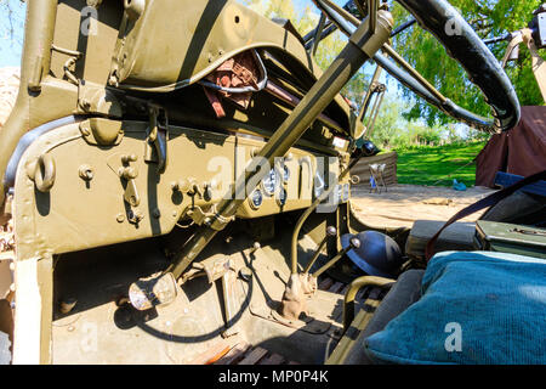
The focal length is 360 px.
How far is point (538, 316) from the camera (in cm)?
57.9
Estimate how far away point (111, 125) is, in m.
0.947
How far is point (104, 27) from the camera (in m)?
0.993
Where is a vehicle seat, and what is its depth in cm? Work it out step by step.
Location: (388, 311)
Opposite edges: (348, 364), (420, 270)
Size in pixels = sqrt((420 - 348)^2 + (364 - 270)^2) = 118 px
True size ≈ 27.6 cm
Distance = focal length * true size / size in pixels = 360 * 27.6 / 118 = 84.2 cm
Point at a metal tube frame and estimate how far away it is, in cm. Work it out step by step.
Location: (356, 289)
Opposite edges: (343, 332), (379, 277)
Size in pixels = sqrt((379 - 343)^2 + (332 - 277)^2) = 66 px
True size ≈ 17.2 cm
Distance = focal length * true size / size in pixels = 360 * 17.2 / 66 = 93.8 cm
